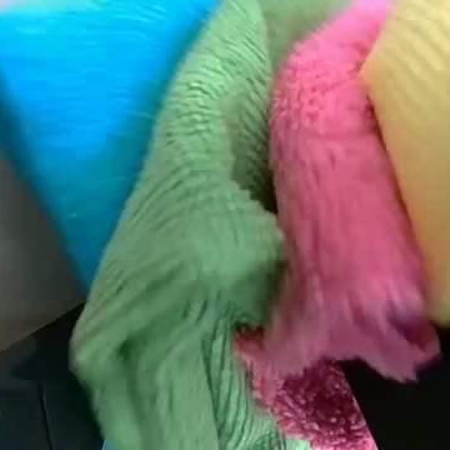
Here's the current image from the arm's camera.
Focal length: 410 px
The planar move that aligns the end effector with the blue towel located at 68,119 is 1.3 in left and 1.9 in up.
Getting the TCP in line with the bright green towel located at 186,275 takes 0.4 in left and 1.0 in up.
